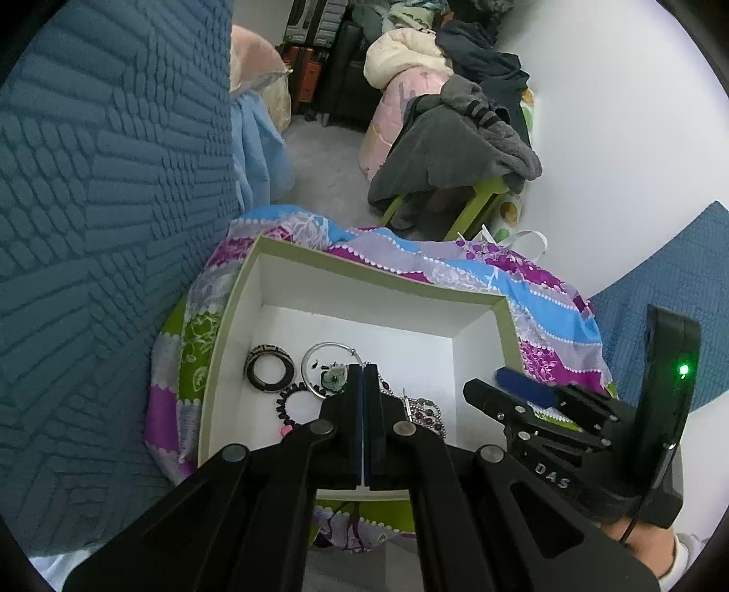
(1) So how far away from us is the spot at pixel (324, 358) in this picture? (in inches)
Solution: roughly 11.1 in
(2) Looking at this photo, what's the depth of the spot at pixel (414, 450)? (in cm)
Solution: roughly 6.9 cm
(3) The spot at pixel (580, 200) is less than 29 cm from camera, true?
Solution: no
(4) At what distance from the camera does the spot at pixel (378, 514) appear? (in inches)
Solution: roughly 8.3 in
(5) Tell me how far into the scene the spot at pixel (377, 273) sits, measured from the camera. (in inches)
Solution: roughly 8.8 in
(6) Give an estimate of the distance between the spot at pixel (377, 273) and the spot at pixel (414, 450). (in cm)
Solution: roughly 16.8 cm
